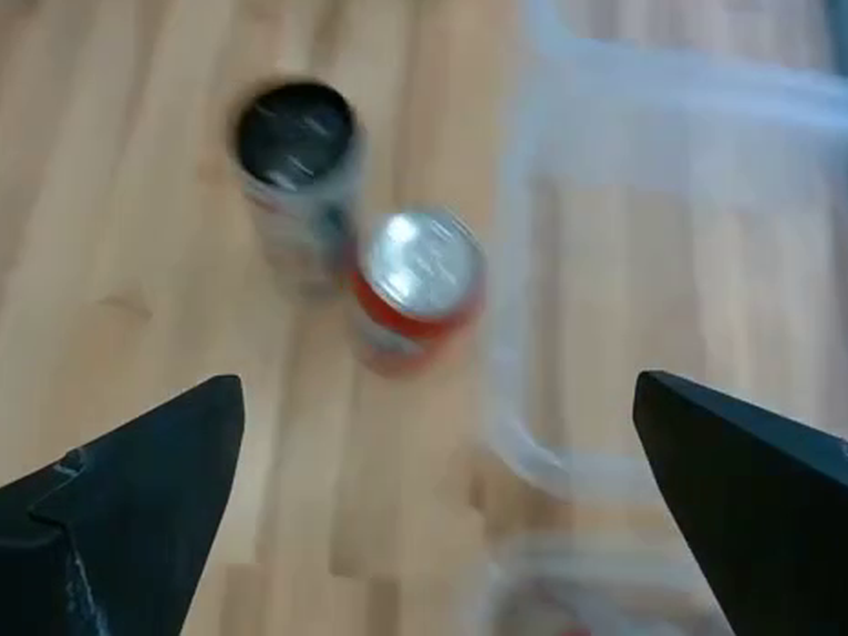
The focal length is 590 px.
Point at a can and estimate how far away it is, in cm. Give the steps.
Location: (298, 137)
Endpoints: (243, 186), (358, 186)
Apparent size = 358 − 243 = 115 px
Real size ≈ 4.8 cm
Depth = focal length × real size / apparent size = 590 × 4.8 / 115 = 24.6 cm
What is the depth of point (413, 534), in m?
0.349
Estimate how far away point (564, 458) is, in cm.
37.1
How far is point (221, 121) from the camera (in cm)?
41.7
